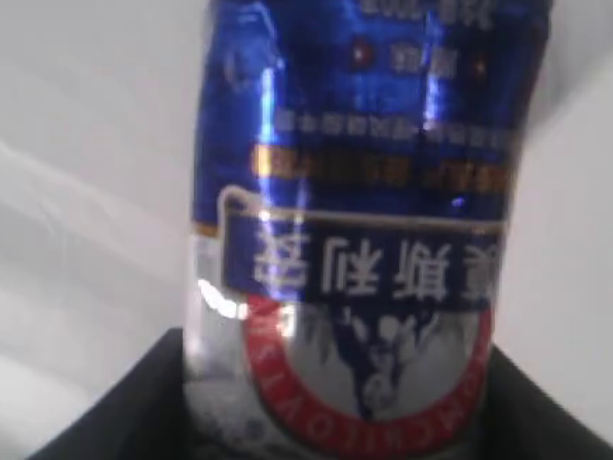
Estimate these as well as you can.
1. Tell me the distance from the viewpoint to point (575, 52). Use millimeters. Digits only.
689
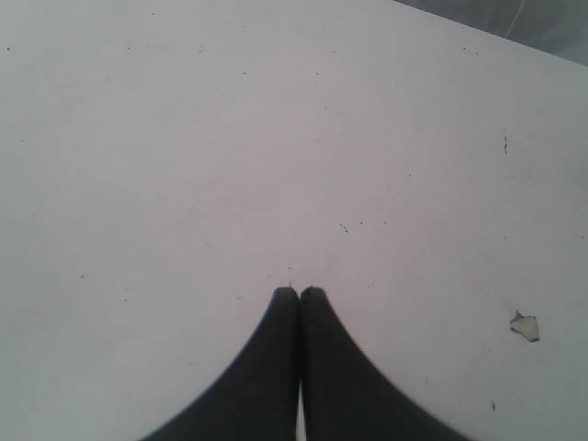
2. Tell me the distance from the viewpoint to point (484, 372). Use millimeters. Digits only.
284
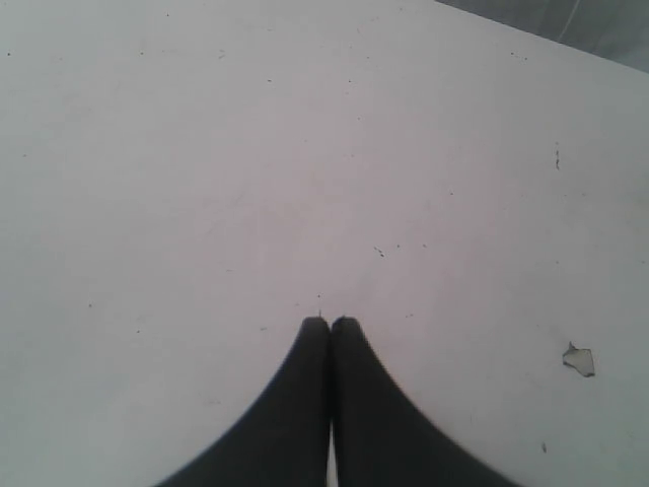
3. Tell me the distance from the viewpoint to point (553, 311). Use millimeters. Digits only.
337
